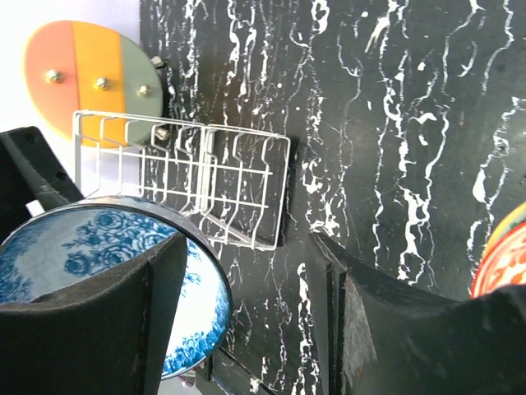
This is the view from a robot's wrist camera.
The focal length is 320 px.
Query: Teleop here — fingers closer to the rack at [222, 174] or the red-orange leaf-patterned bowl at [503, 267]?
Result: I'd say the red-orange leaf-patterned bowl.
